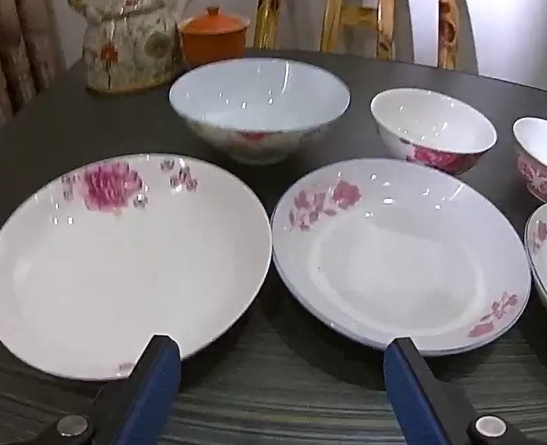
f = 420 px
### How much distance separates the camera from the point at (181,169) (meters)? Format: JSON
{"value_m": 0.303}

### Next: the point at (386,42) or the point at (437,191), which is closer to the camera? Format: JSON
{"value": "point at (437,191)"}

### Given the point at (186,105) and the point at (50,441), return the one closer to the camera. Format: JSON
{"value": "point at (50,441)"}

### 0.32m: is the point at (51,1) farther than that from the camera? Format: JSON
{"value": true}

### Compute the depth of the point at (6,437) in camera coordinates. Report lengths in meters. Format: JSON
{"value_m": 0.170}

